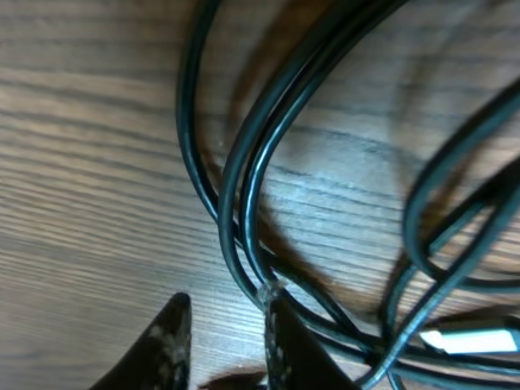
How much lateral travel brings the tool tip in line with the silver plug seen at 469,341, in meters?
Right: 0.083 m
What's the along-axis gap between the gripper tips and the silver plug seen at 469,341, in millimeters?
Around 23 mm
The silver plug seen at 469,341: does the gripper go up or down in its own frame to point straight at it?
Down
